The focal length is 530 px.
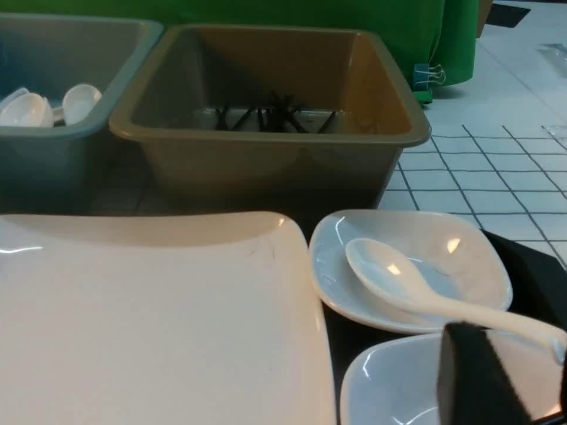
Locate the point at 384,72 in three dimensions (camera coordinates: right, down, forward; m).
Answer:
(0.089, -0.123, 0.470)

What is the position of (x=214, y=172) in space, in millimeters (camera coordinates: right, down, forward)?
(-49, -28, 384)

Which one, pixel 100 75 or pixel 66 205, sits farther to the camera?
pixel 100 75

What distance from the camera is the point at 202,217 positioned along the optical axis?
0.400 meters

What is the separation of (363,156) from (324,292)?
0.348 ft

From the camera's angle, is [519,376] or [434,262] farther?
[434,262]

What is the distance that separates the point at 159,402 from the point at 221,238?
14.3cm

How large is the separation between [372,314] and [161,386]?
0.125m

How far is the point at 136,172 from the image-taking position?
49.9 cm

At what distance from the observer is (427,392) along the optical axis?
273mm

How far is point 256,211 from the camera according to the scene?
1.309ft

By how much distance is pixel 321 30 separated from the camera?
1.897 ft

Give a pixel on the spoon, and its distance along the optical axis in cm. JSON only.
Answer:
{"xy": [401, 283], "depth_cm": 35.4}

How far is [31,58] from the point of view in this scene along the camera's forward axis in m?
0.609

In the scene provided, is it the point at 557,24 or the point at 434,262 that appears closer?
the point at 434,262

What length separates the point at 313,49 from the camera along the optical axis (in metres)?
0.587

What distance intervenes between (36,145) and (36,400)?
18.3 centimetres

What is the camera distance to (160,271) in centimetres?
36.7
